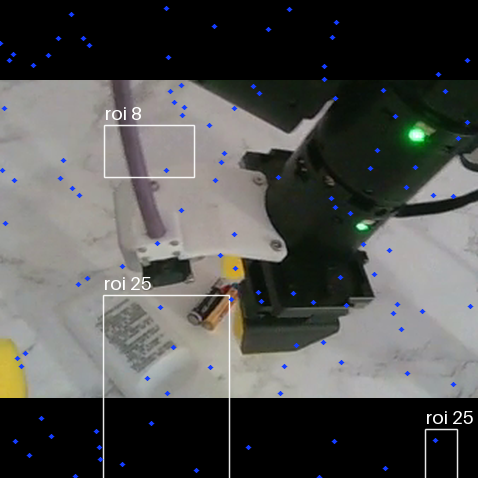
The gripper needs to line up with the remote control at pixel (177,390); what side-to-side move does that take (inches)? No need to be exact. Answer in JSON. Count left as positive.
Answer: {"left_in": 2}
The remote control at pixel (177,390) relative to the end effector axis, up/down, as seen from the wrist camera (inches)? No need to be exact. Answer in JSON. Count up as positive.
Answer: {"up_in": -7}
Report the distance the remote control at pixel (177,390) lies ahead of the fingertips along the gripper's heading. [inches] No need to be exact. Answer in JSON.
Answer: {"estimate_in": 6}
